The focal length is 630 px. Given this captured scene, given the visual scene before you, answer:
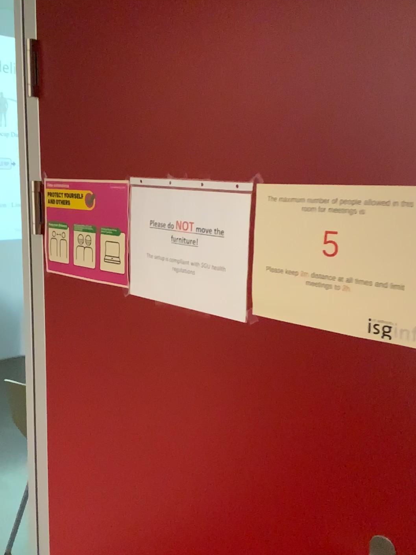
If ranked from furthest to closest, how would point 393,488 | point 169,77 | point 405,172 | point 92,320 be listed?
point 92,320
point 169,77
point 393,488
point 405,172

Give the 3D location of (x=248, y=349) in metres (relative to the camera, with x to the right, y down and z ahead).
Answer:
(0.07, 0.12, 1.03)

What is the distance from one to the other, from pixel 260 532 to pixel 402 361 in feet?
1.37

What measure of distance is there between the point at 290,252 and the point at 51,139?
26.8 inches

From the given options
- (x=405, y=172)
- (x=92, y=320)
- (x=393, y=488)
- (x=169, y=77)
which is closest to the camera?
(x=405, y=172)

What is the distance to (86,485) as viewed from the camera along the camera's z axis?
55.1 inches

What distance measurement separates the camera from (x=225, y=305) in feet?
3.45

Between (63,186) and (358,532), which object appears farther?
(63,186)

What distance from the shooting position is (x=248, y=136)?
3.24ft

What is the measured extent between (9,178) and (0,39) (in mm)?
401

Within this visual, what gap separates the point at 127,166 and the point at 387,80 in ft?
1.77

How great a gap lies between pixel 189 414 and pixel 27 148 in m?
0.72

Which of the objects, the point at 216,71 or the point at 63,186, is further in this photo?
the point at 63,186

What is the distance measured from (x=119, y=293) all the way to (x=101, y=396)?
0.78ft

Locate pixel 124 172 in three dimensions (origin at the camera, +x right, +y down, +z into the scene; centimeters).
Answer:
(-16, -20, 120)

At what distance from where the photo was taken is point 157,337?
1183 millimetres

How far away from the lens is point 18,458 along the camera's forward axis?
217cm

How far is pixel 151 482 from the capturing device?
124 centimetres

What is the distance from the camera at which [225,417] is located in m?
1.08

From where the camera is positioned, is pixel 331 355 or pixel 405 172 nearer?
pixel 405 172

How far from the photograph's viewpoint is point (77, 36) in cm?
126

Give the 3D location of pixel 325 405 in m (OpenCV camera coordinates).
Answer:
(0.17, 0.19, 0.94)

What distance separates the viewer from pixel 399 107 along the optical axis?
0.81 metres
